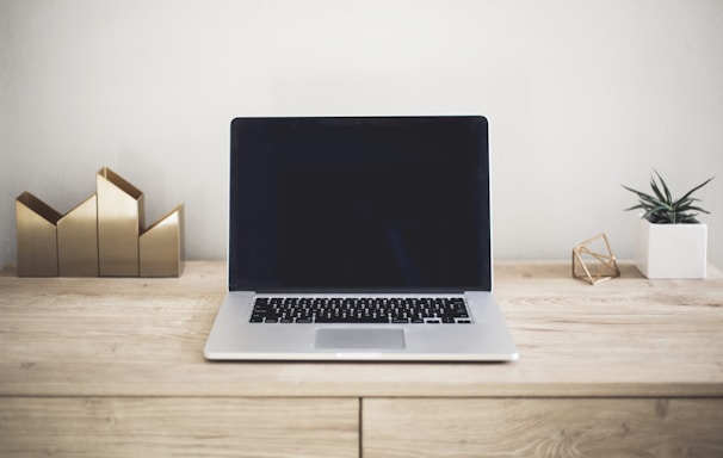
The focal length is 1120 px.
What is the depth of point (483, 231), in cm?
149.3
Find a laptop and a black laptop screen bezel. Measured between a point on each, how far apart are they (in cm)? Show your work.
Laptop: pixel (359, 242), depth ≈ 150.0 cm
Black laptop screen bezel: pixel (264, 190), depth ≈ 149.8 cm
Offset across the image ≈ 14.6 cm
Depth offset = 150.0 - 149.8 = 0.2 cm
Total distance = √(offset across the image² + depth offset²) = √(14.6² + 0.2²) = 14.6 cm
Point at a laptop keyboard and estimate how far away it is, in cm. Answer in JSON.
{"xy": [360, 309], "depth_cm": 142.8}
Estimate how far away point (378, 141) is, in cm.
149.7
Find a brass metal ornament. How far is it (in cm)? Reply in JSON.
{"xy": [98, 235], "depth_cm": 156.9}
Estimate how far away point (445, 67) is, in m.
1.618
